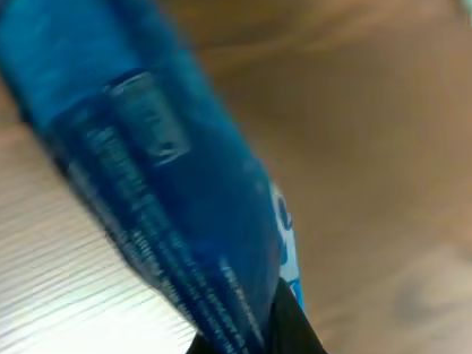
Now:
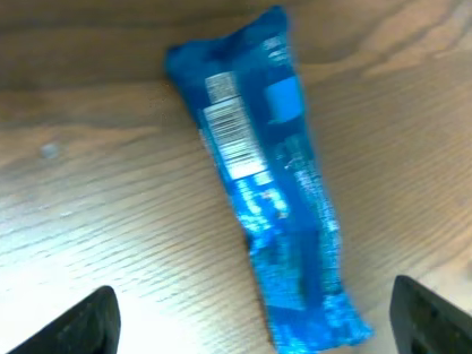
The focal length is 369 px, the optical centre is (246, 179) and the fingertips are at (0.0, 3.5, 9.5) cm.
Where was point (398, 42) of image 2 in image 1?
[337, 15]
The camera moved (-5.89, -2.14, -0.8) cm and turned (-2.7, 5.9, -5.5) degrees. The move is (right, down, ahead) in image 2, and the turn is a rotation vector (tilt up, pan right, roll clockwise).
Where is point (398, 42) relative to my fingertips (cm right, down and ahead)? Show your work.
In image 1: (337, 15)
Lens distortion: small
Corrected for the turn = (337, 15) rotated by (2.7, -5.9, 5.5) degrees = (315, 5)
Disparity in x = 315 - 398 = -83 px
Pixels from centre = 315 - 246 = 69 px
Depth = (focal length × move right - pixels from centre × move ahead) / disparity = (369 × (-5.89) - 69 × (-0.8)) / (-83) = (-2173.41 - (-55.2)) / (-83) = -2118.21 / (-83) = 25.5 cm
Right of the camera ≈ 10.6 cm
Down from the camera ≈ -9.5 cm
Offset = (right, down, depth) - fingertips = (10.6, -9.5, 25.5) - (0.0, 3.5, 9.5) = (10.6, -13.0, 16.0) cm
Is that point where the fingertips would close? no
